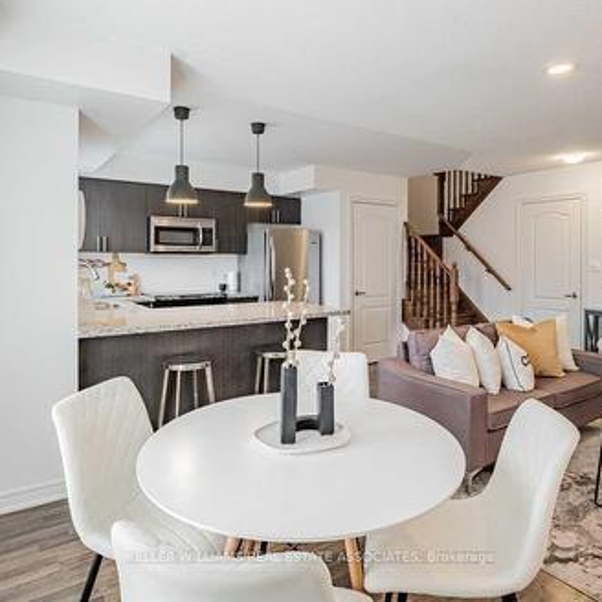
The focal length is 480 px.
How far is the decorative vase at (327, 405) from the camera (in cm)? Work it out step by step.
Edges: (326, 381), (326, 435)
Real size ≈ 18.7 cm
Apparent size = 435 − 381 = 54 px
Distance from the camera = focal length × real size / apparent size = 480 × 18.7 / 54 = 166.2 cm
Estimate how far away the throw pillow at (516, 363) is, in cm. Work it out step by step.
Edges: (506, 337), (517, 391)
Real size ≈ 37.5 cm
Apparent size = √((517 − 506)² + (391 − 337)²) = 55 px
Distance from the camera = focal length × real size / apparent size = 480 × 37.5 / 55 = 327.3 cm
